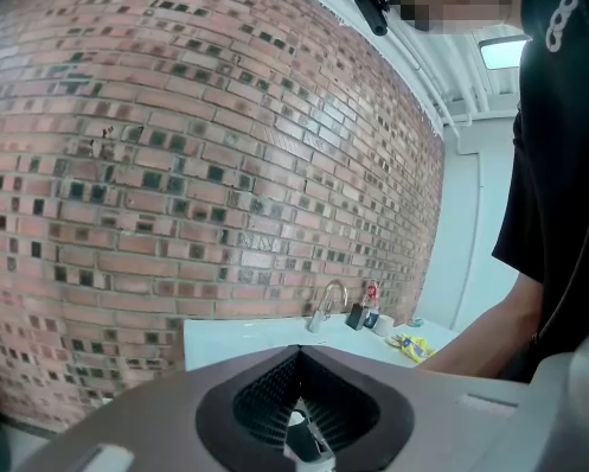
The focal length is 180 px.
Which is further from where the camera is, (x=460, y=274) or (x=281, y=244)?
(x=460, y=274)

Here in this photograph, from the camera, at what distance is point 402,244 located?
1.13 meters

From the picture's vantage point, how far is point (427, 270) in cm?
148.0

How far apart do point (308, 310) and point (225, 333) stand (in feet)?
1.24

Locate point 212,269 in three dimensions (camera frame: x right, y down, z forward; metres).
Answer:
(-0.261, 0.103, 0.538)

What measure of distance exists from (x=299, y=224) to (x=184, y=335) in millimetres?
548

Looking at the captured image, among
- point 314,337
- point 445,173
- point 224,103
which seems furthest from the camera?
point 445,173

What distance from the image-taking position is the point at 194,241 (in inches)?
19.81

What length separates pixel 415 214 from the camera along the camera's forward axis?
1.20 metres

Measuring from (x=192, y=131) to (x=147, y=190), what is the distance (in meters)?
0.21

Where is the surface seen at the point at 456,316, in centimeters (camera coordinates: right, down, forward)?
(144.2, 66.6, 114.1)

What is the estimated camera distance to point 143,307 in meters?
0.43

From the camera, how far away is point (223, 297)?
560mm

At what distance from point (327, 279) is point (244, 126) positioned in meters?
0.69

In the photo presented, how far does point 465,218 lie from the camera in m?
1.28

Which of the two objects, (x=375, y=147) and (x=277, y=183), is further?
(x=375, y=147)

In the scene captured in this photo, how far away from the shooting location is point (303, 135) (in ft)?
2.14

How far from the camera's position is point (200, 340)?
46.2 cm

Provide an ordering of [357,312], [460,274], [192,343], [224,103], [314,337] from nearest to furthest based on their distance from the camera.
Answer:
[192,343] → [224,103] → [314,337] → [357,312] → [460,274]

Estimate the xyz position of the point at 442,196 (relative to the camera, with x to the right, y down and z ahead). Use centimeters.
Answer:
(146.8, -44.2, 148.4)

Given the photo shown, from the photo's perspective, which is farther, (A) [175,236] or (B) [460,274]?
(B) [460,274]

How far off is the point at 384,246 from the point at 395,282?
360mm

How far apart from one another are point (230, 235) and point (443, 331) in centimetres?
157.0
